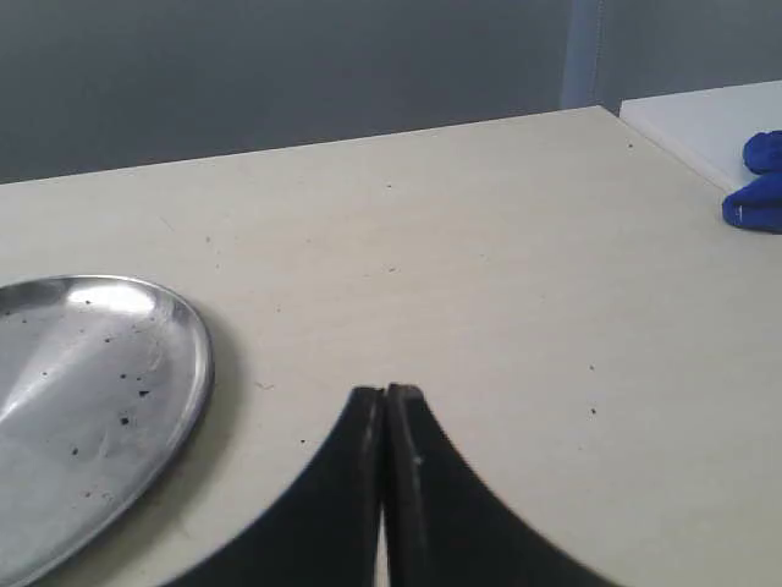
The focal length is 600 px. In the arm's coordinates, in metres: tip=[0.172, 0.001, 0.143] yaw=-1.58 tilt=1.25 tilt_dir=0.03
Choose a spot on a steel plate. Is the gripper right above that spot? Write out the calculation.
Steel plate: at (87, 390)
Going straight down, the gripper lands: below the image
Error right in the image ≈ -0.198 m
Error up in the image ≈ 0.169 m
Image right, in the arm's axes = (cos(yaw), sin(yaw)) = (cos(-1.58), sin(-1.58)) = (-0.009, -1.000)
Image up, in the arm's axes = (-sin(yaw), cos(yaw)) = (1.000, -0.009)
Move = error right × image right + error up × image up = -0.198 × (-0.009, -1.000) + 0.169 × (1.000, -0.009) = (0.171, 0.196) m
New position = tip + move = (0.172, 0.001) + (0.171, 0.196) = (0.343, 0.197) m
Distance to move = √(0.171² + 0.196²) = 0.260 m
Lined up (within 0.02 m)? 0.260 ≥ 0.02, so no
